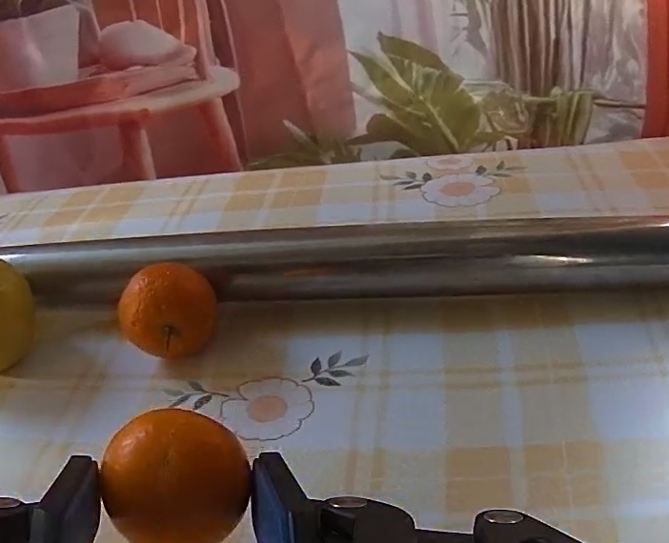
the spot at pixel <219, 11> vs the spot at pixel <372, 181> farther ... spot at pixel <219, 11>
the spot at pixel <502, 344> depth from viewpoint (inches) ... 9.7
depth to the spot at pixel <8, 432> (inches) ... 9.2
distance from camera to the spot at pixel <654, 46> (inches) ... 22.4
